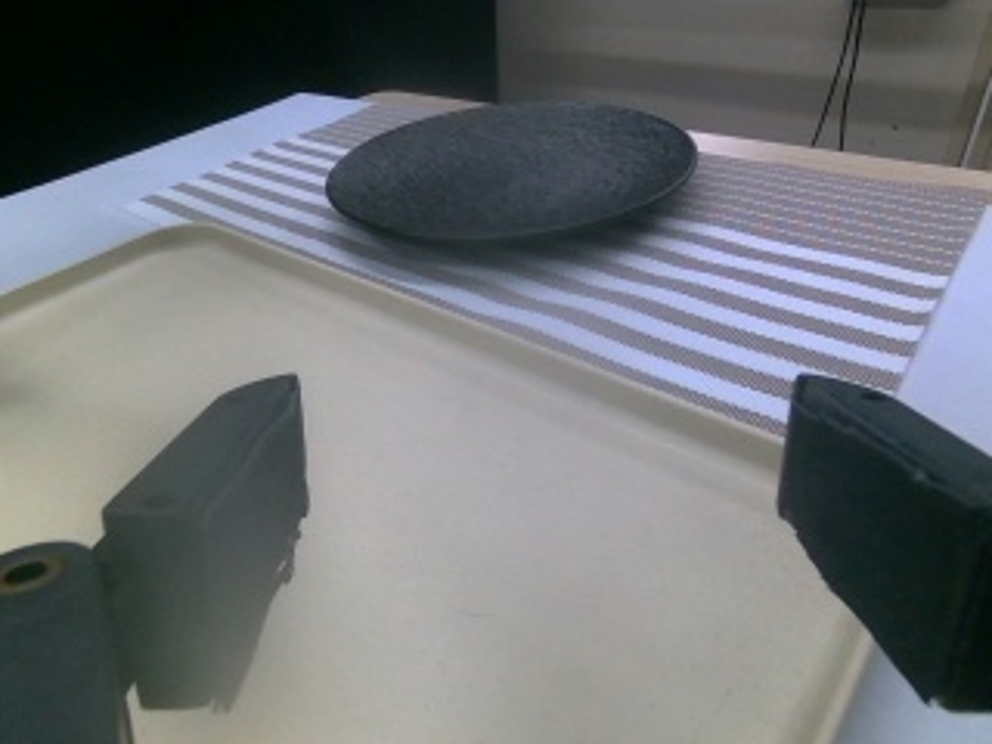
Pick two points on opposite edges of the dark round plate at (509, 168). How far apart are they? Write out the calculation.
Real size ≈ 20.2 cm
Edges: (326, 182), (694, 162)
Size in the image = sqrt((694 - 326)^2 + (182 - 162)^2) = 369 px
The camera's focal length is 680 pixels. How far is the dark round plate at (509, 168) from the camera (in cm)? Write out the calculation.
Distance from the camera = focal length * real size / size in the image = 680 * 20.2 / 369 = 37.2 cm
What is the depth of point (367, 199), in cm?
37.6
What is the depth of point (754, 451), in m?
0.200
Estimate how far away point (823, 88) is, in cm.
129.8
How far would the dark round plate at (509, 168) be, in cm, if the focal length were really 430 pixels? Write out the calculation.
Distance from the camera = focal length * real size / size in the image = 430 * 20.2 / 369 = 23.5 cm
